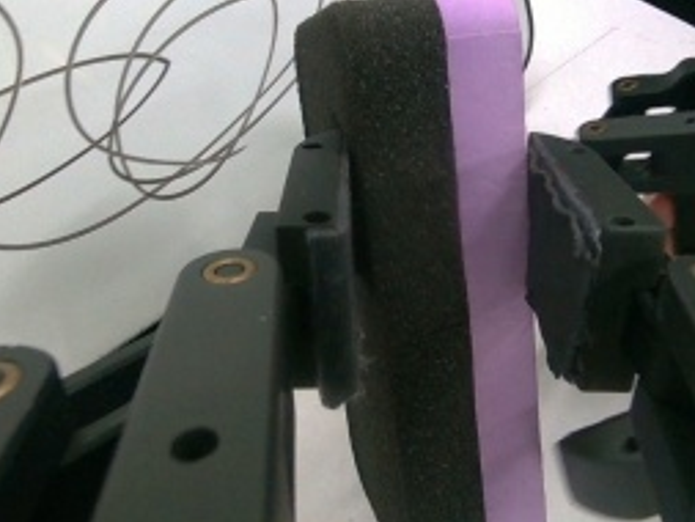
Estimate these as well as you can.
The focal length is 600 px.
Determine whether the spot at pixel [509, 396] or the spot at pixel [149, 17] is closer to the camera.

The spot at pixel [509, 396].

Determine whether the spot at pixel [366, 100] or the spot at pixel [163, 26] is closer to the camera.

The spot at pixel [366, 100].

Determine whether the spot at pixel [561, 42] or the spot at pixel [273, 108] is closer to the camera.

The spot at pixel [273, 108].

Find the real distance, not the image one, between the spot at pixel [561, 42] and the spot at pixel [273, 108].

10 inches.

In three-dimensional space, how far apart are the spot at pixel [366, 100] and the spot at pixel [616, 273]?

2 inches.

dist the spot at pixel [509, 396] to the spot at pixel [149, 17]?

5 inches.

